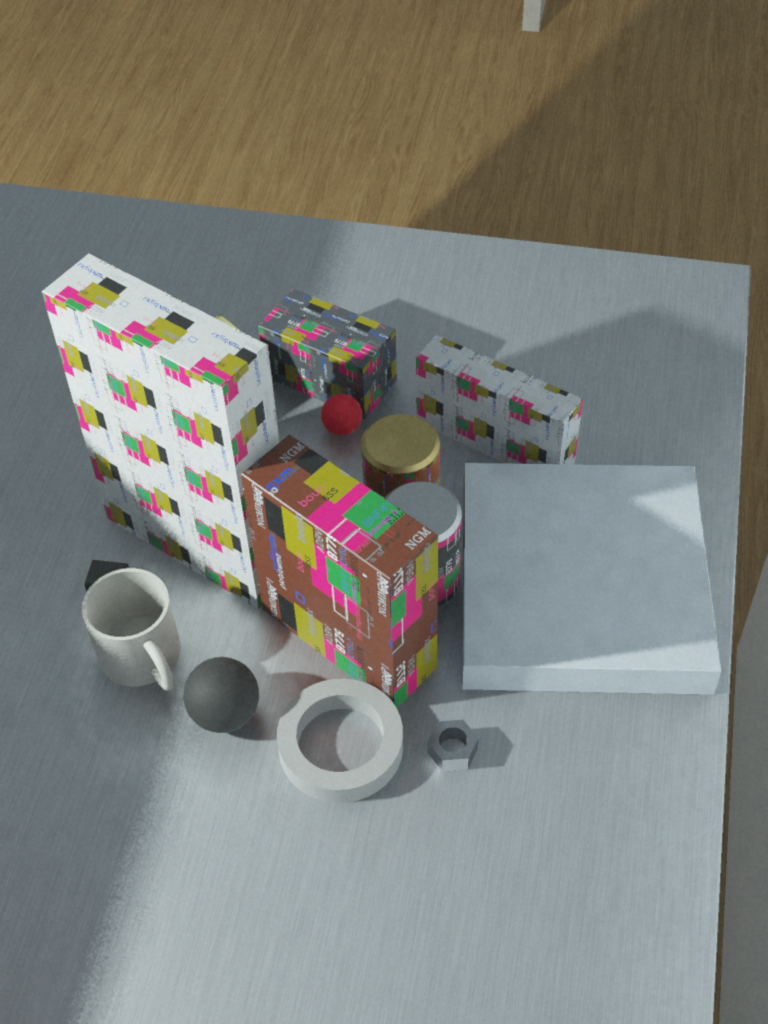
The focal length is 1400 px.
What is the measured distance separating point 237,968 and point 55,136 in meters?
2.387

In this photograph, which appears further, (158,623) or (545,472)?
(545,472)

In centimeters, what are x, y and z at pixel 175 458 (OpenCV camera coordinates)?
(-18.2, -4.7, 121.9)

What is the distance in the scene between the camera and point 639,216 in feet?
9.447

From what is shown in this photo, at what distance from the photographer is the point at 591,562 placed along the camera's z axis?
1304 millimetres

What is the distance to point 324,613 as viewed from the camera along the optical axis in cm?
123.1

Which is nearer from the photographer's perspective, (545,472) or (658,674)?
(658,674)

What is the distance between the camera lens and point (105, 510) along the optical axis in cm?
139.0

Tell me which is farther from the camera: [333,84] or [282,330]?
[333,84]

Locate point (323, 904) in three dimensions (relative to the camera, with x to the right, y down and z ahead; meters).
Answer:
(-0.050, 0.321, 1.146)

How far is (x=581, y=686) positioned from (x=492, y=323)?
0.480 m

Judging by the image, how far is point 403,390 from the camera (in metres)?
1.501

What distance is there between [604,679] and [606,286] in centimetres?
53.7

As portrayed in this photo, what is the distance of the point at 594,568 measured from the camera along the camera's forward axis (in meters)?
1.299

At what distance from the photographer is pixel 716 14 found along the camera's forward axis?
130.91 inches

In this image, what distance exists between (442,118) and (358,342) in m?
1.808

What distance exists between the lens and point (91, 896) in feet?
3.789

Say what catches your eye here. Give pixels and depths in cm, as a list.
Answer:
- box (329, 350): 143.2 cm
